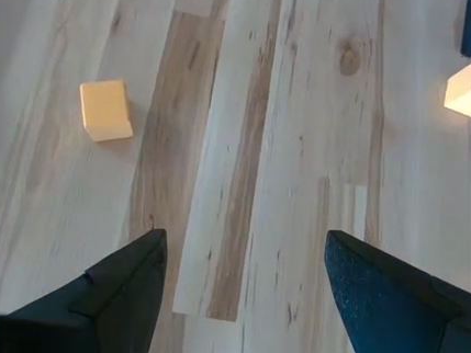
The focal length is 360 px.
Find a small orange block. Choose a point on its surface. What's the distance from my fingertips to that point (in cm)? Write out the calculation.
Where the fingertips would meet: at (253, 248), depth ~ 11.0 cm
Small orange block: at (103, 94), depth ~ 23.1 cm
Ahead = object depth - fingertip depth = 23.1 - 11.0 = 12.1 cm
Right of the fingertips ~ -8.6 cm
Down from the fingertips ~ -7.9 cm
Straight-line distance = sqrt(ahead**2 + right**2 + down**2) = sqrt(12.1**2 + (-8.6)**2 + (-7.9)**2) = 16.8 cm
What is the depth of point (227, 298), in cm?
23.9
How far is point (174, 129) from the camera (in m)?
0.261
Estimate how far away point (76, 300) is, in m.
0.063
